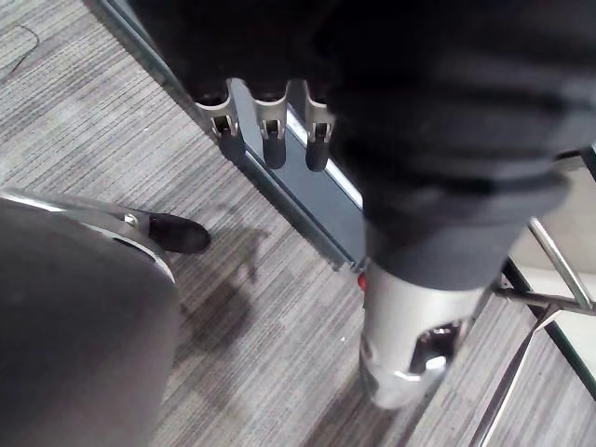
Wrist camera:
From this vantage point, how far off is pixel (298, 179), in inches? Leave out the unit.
18.8
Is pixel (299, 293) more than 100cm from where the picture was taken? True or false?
False.
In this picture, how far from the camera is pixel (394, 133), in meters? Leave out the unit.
0.063
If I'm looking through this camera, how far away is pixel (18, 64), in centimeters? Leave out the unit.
47.5
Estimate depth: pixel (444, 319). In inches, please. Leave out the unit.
3.4
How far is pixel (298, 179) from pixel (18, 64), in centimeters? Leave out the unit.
52.4
